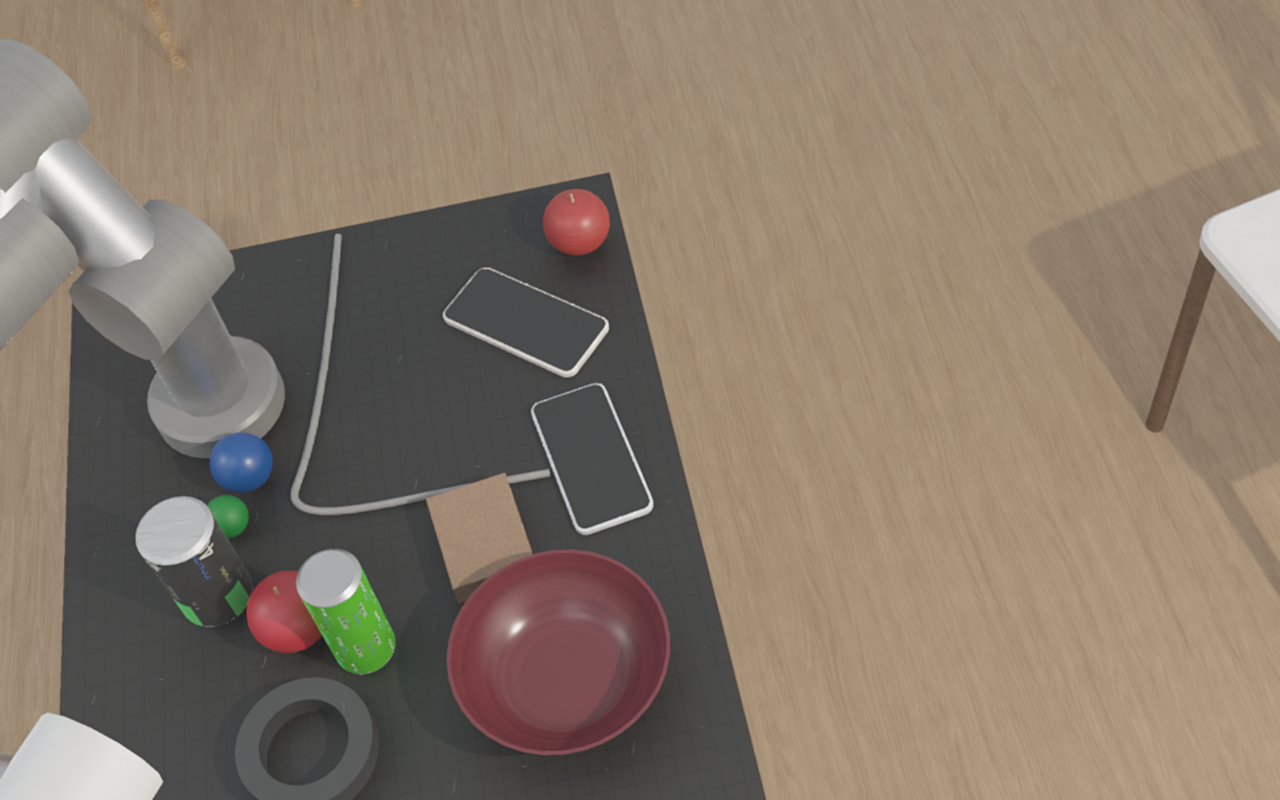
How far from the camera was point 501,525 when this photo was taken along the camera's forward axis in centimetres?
138.7

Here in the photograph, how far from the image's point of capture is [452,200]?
285.9 centimetres

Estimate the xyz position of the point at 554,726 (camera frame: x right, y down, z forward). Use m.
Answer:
(-0.071, 0.273, 1.297)

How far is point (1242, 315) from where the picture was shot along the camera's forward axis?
8.368 feet

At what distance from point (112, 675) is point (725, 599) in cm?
113.8

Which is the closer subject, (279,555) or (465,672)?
(465,672)

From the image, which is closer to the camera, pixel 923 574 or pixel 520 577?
pixel 520 577

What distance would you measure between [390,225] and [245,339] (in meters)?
0.21

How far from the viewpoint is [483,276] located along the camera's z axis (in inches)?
62.34

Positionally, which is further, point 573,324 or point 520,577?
point 573,324

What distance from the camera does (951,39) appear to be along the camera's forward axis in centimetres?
298.2

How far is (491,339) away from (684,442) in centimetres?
100.4

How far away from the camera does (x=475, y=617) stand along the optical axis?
4.345 ft

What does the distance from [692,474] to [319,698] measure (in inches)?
48.02

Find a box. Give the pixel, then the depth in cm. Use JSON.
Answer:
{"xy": [478, 532], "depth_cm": 138.5}

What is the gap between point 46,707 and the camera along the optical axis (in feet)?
7.67

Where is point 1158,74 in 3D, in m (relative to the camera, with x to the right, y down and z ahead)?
(0.961, -0.603, 2.879)

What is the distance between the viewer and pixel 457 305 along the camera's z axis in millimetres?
1565
